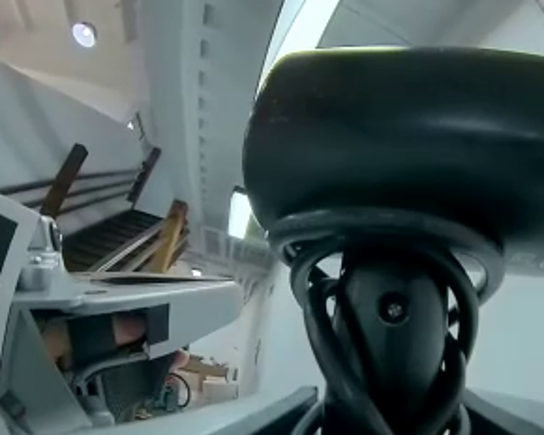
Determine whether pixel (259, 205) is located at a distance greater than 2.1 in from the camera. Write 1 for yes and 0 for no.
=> 1
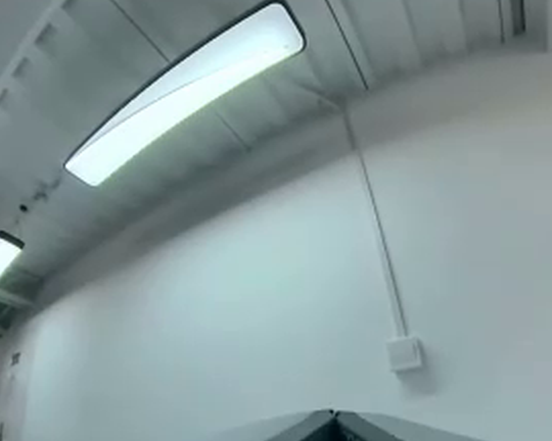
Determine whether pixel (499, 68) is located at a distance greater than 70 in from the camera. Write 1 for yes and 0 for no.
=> 0
